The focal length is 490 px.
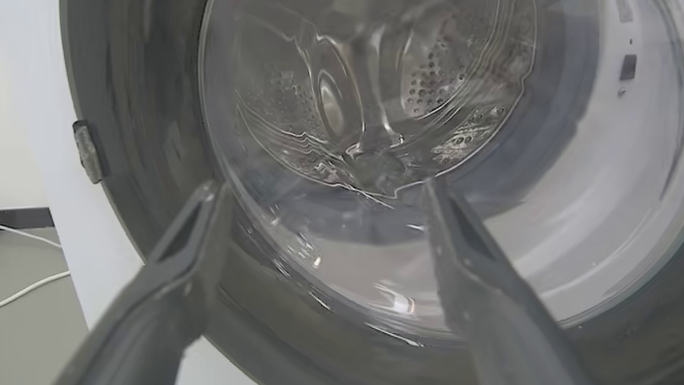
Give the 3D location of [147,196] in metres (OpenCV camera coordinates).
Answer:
(-0.156, 0.004, 0.390)

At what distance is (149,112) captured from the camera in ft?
1.195

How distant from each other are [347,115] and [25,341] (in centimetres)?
73.1

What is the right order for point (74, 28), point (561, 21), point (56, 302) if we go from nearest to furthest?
point (74, 28) < point (561, 21) < point (56, 302)

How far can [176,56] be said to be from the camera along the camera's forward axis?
359mm

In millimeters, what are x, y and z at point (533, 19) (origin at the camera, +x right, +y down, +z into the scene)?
(165, -148, 409)

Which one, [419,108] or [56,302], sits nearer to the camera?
[419,108]

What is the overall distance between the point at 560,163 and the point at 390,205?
164 millimetres

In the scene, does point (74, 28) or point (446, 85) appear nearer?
point (74, 28)

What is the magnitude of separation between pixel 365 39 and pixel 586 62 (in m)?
0.192

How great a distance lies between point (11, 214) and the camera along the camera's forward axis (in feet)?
3.593

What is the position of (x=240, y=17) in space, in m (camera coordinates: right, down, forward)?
(-0.080, -0.139, 0.379)

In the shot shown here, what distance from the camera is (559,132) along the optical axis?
44.3cm

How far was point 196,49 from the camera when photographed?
36.8 cm

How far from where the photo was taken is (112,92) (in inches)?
13.74

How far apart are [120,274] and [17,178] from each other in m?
0.783

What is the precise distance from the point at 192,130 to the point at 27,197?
903 millimetres

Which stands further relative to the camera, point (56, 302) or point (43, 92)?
point (56, 302)

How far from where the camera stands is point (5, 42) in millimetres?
349

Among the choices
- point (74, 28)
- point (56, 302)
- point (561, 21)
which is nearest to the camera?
point (74, 28)

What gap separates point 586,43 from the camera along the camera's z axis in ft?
1.328

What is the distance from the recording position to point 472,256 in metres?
0.075

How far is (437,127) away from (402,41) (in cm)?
9.2
